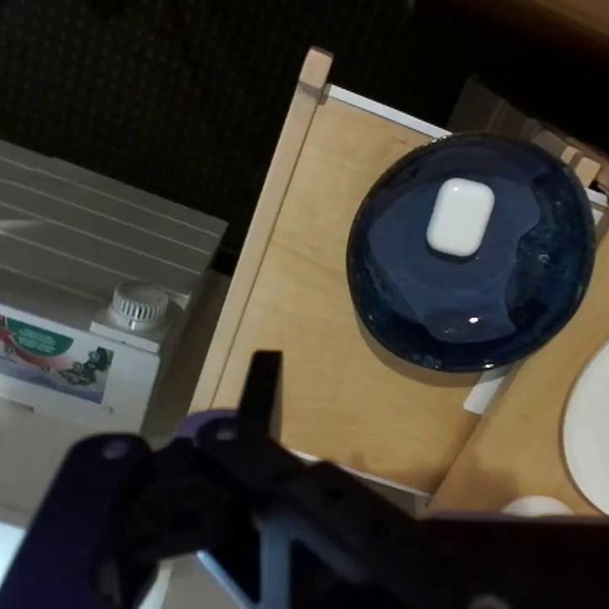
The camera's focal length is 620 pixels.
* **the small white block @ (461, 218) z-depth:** 49.2 cm
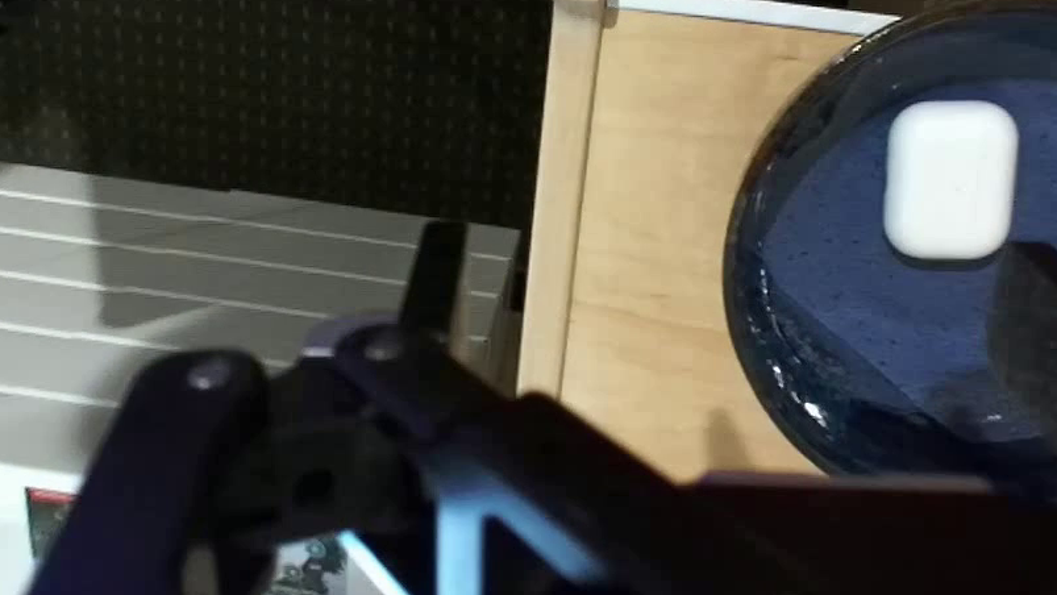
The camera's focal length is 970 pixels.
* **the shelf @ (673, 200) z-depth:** 39.7 cm
